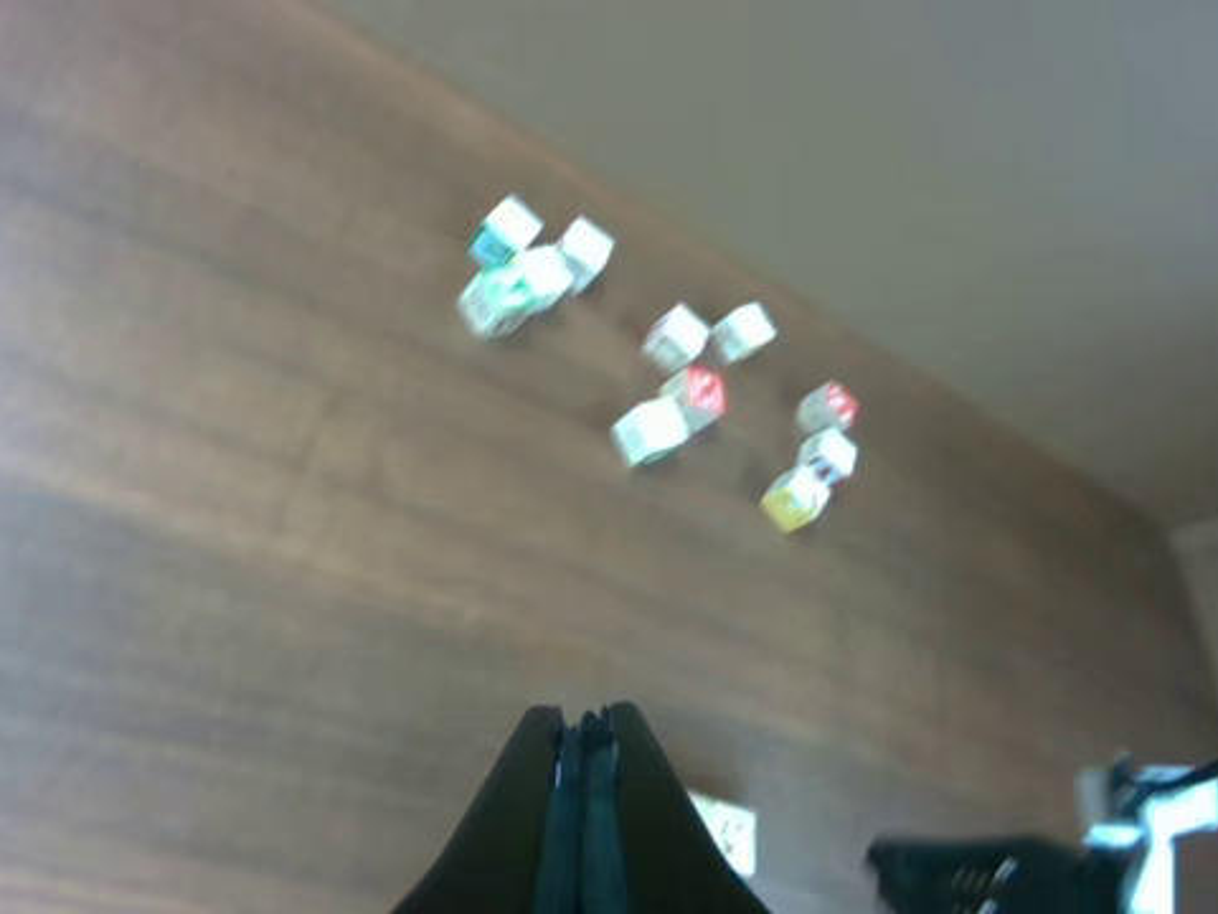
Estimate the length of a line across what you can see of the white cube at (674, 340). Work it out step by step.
True size ≈ 4.4 cm
Opposite edges: (654, 362), (698, 317)
Size in the image = √((698 - 654)² + (362 - 317)²) = 63 px
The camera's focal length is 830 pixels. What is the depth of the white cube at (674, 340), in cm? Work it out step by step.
Distance = focal length · true size / size in the image = 830 · 4.4 / 63 = 58.0 cm
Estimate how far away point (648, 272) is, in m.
0.61
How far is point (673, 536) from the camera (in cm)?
51.7
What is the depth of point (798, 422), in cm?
63.9
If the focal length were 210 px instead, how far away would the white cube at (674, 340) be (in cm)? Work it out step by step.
Distance = focal length · true size / size in the image = 210 · 4.4 / 63 = 14.7 cm
